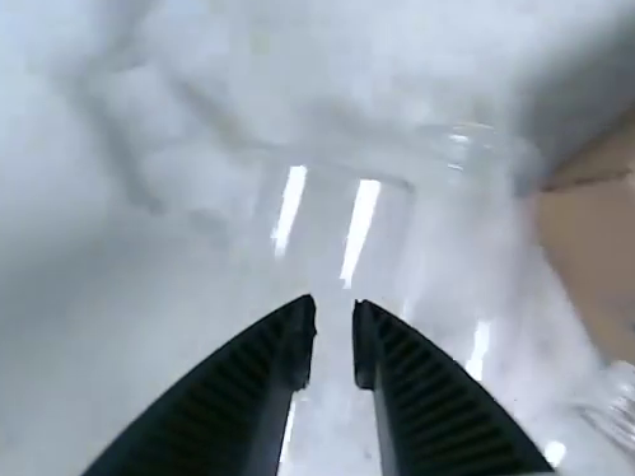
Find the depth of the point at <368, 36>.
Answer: 0.195 m
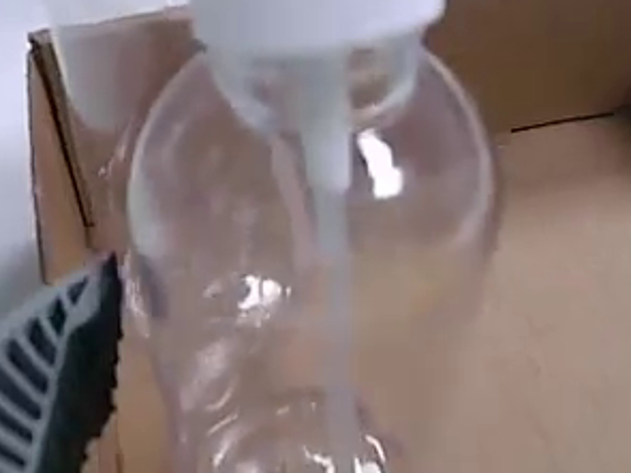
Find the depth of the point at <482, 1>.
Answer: 0.215 m
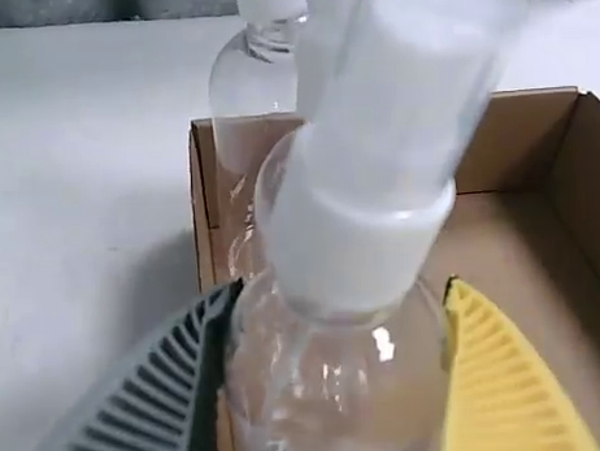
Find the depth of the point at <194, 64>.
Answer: 0.406 m
